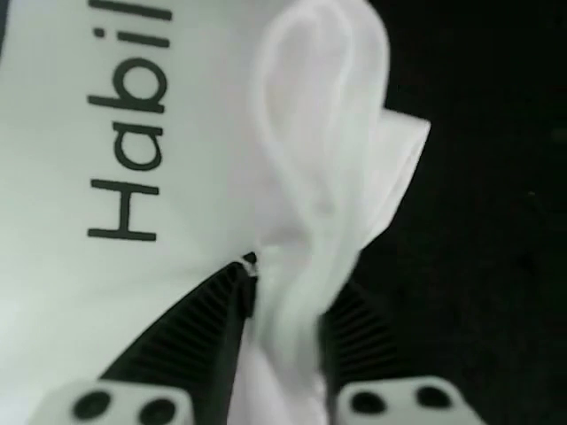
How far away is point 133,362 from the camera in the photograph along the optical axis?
0.100 metres

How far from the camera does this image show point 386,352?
10.4 centimetres

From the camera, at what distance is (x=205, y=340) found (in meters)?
0.108

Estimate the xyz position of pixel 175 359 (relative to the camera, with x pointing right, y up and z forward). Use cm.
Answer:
(-2.6, -3.9, 10.2)

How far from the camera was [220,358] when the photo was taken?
0.343ft

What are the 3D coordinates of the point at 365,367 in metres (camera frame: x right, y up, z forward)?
(0.021, -0.040, 0.100)

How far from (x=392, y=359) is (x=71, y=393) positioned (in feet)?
0.245

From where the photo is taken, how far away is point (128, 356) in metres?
0.101

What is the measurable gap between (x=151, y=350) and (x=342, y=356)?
1.92 inches

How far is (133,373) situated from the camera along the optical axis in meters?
0.097

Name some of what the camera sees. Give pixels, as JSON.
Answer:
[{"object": "white shirt", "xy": [178, 177]}]

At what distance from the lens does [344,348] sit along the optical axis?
106 mm

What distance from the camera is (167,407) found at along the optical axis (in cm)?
8.4
